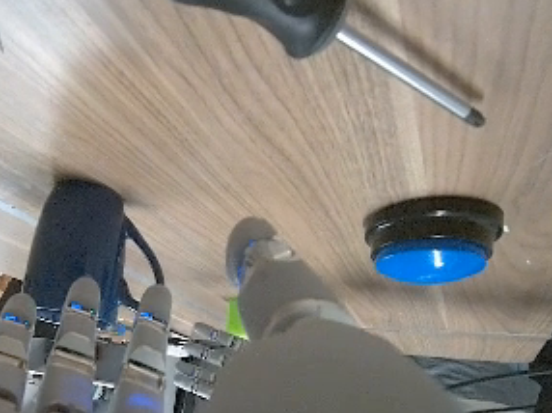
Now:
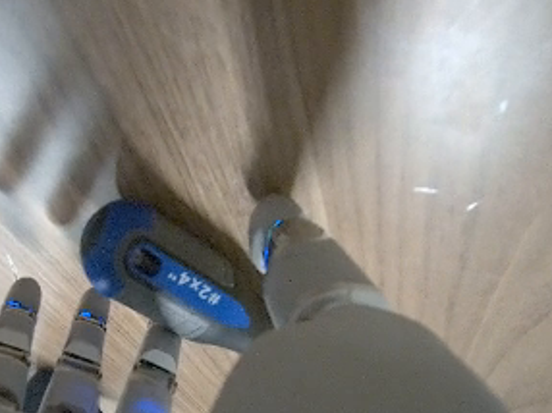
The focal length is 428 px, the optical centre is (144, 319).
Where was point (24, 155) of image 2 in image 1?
out of view
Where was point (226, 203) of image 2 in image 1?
out of view
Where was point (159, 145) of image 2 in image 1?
out of view
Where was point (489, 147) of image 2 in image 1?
out of view
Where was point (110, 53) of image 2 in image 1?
out of view
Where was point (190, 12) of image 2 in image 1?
out of view
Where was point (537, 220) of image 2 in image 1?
out of view
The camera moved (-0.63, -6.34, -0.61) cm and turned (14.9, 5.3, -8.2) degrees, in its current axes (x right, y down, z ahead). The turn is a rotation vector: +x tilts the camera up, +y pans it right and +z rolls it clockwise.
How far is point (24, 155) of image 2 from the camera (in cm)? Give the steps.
Same point in image 1: out of view, so can't triangulate
Estimated depth ≈ 15.4 cm
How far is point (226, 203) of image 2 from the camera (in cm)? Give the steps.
Same point in image 1: out of view, so can't triangulate
Estimated depth ≈ 14.6 cm
